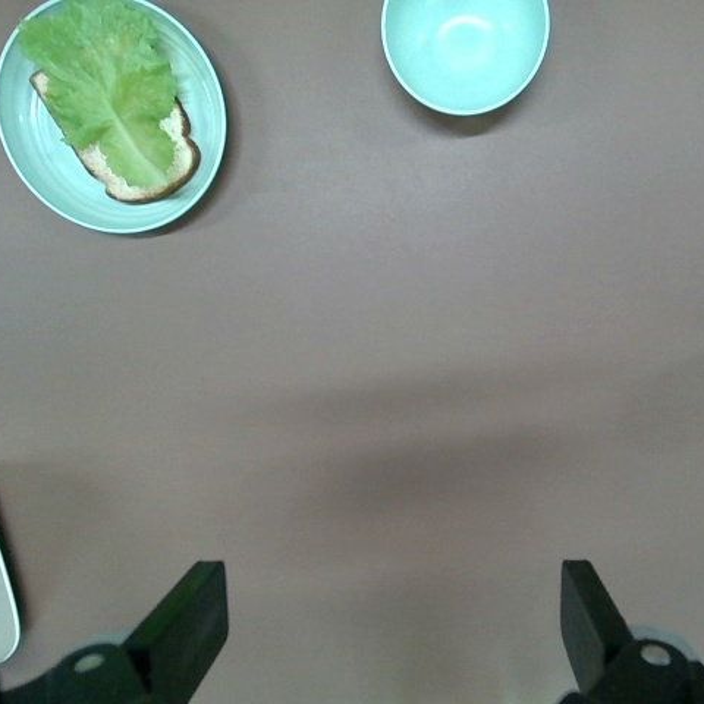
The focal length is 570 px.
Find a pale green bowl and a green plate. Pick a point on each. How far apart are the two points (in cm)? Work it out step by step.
Pale green bowl: pixel (464, 55), depth ~ 50.4 cm
Green plate: pixel (47, 165), depth ~ 52.1 cm
Difference across the image ~ 39.5 cm
Depth difference = 52.1 - 50.4 = 1.7 cm
Distance = sqrt(difference across the image**2 + depth difference**2) = sqrt(39.5**2 + 1.7**2) = 39.5 cm
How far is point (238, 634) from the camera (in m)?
0.62
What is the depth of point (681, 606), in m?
0.62
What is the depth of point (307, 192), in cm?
53.2
